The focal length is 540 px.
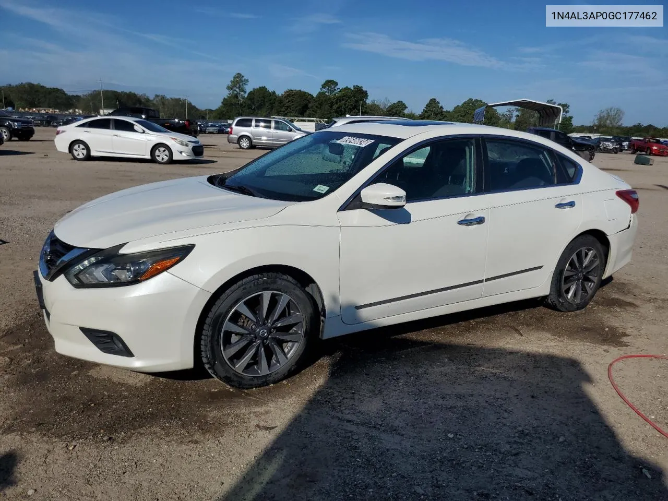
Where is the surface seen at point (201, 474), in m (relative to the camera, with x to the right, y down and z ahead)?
(-0.65, 1.09, 2.63)

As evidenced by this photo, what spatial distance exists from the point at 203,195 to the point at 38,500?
2124 millimetres

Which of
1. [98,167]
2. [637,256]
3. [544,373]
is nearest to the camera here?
[544,373]

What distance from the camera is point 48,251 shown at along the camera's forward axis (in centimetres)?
342

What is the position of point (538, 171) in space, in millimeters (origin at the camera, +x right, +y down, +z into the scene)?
(1763, -676, 4652)

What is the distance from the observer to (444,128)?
14.0 ft

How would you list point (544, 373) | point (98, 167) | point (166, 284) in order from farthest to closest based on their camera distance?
point (98, 167) → point (544, 373) → point (166, 284)

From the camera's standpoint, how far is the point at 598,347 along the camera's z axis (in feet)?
14.3

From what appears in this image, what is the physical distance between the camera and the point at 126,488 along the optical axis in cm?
252

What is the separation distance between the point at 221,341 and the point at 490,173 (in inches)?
97.9

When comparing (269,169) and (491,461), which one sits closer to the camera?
(491,461)

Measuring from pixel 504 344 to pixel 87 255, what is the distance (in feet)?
10.2

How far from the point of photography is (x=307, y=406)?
3.28 m

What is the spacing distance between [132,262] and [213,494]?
1.32 m

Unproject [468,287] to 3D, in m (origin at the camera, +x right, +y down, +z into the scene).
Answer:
(1.04, 0.29, 4.18)

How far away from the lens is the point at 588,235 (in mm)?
4879

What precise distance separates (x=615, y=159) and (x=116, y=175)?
106ft

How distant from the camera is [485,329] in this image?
4594 mm

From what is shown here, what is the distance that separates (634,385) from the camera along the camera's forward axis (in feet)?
12.2

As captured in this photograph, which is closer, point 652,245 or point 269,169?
point 269,169

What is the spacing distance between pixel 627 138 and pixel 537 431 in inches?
2151

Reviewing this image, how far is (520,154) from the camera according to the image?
4578 millimetres

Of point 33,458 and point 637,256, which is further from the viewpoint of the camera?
point 637,256
